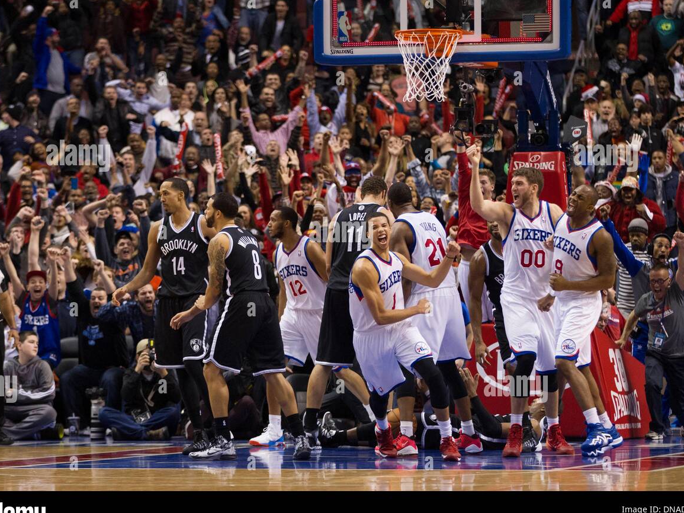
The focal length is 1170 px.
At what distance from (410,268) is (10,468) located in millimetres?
4031

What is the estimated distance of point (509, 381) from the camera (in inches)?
503

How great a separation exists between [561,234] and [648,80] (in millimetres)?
9233

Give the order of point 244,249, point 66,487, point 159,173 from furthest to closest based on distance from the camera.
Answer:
point 159,173 > point 244,249 > point 66,487

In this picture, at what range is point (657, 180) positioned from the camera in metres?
17.1

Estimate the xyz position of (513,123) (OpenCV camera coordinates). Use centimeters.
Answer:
(258, -200, 1768)

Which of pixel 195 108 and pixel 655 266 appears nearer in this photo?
pixel 655 266

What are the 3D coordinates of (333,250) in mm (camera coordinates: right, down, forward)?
(-90, -63, 11946)

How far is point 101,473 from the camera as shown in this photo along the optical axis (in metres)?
9.78

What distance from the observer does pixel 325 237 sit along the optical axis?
1499 centimetres

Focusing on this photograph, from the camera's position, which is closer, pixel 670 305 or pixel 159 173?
pixel 670 305

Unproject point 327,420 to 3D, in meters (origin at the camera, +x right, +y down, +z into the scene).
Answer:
(-0.15, 1.77, 12.66)

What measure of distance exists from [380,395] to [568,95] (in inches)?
429

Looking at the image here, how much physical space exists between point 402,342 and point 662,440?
3.96 metres

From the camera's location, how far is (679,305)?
45.2 ft

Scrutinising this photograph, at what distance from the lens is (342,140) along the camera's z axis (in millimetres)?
17772

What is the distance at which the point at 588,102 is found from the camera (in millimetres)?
18715

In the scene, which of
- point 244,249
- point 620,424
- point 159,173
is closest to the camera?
point 244,249

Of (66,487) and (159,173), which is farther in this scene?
(159,173)

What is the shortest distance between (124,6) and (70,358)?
31.3 ft

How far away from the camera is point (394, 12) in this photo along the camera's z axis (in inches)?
871

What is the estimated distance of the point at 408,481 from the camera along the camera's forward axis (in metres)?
8.82

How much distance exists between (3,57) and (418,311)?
49.0 ft
